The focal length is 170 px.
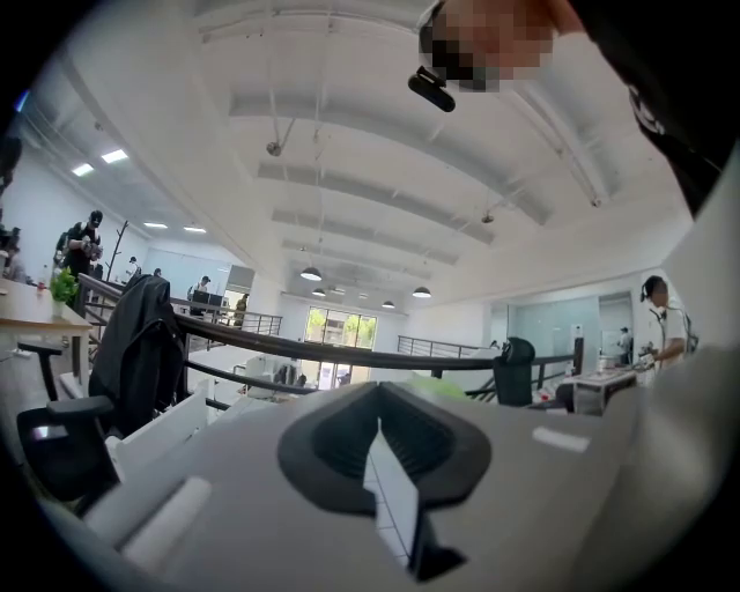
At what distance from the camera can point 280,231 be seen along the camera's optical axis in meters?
4.590

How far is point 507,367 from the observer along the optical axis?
2.854ft

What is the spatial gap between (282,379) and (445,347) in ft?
18.271

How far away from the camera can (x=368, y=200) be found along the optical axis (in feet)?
10.712

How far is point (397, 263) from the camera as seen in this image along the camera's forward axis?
18.734 feet

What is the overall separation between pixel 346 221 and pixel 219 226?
2.859m

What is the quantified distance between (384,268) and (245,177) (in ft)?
14.593

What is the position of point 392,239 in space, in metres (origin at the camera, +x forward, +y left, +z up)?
(4.739, -0.540, 1.612)

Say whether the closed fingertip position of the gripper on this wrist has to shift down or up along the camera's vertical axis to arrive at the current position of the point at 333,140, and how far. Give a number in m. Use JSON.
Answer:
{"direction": "up", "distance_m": 2.455}

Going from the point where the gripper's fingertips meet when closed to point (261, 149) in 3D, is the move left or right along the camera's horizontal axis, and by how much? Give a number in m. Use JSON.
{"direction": "left", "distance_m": 1.954}

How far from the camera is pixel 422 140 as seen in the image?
1.867 m

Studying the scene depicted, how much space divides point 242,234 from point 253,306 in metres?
2.327

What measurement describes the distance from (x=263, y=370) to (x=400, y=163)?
6.977 m

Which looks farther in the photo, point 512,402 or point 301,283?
point 301,283

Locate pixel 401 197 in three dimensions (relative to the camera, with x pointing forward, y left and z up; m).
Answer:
(3.225, -0.576, 2.032)

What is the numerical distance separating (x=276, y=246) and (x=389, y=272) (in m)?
3.786

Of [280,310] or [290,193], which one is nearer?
[290,193]

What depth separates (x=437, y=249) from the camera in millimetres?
4881

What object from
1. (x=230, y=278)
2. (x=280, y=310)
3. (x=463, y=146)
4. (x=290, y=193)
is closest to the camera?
(x=463, y=146)

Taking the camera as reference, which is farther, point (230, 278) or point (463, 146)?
point (230, 278)

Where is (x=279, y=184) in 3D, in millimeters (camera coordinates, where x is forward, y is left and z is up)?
(3028, 1975, 2376)

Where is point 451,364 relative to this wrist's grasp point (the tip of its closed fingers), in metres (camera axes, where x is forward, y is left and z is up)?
(0.859, -0.466, -0.358)

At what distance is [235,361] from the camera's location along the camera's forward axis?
3402mm

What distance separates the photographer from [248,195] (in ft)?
9.353

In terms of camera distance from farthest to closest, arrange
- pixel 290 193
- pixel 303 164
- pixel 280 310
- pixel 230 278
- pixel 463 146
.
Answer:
pixel 280 310 > pixel 230 278 > pixel 290 193 > pixel 303 164 > pixel 463 146

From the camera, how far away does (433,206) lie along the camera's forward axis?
3.327 meters

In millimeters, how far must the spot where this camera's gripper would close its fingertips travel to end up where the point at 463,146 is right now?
3054
